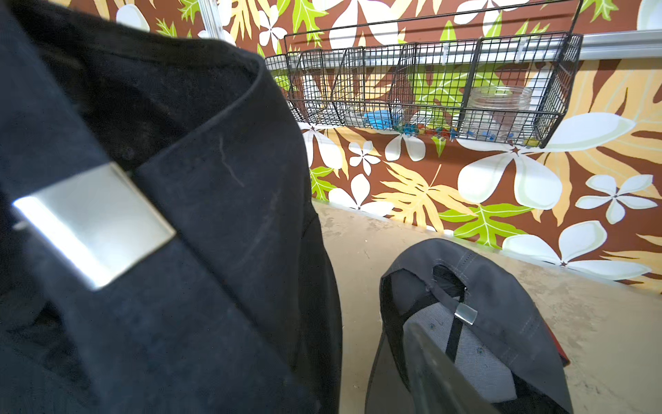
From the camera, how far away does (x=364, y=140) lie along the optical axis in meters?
0.64

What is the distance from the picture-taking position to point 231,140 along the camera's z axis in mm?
68

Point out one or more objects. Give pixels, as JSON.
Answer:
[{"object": "flat silver buckle", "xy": [93, 222]}]

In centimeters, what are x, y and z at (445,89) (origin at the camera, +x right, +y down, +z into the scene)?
(24.1, -22.5, 48.0)

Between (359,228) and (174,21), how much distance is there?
0.72 m

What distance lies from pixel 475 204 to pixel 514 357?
0.38 meters

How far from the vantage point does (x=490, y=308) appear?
282mm

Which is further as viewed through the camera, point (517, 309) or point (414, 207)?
point (414, 207)

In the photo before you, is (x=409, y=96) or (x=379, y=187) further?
(x=379, y=187)

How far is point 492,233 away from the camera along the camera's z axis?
22.55 inches

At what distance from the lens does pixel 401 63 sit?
1.555 feet

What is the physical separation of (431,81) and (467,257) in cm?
36.2

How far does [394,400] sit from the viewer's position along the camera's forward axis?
0.27 m

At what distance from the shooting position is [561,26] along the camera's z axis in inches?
14.28

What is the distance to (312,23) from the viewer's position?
554 mm

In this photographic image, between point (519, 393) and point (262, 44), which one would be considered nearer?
point (519, 393)

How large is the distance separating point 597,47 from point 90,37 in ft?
1.87

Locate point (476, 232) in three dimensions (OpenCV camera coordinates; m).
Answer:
(0.376, 0.062, 0.594)
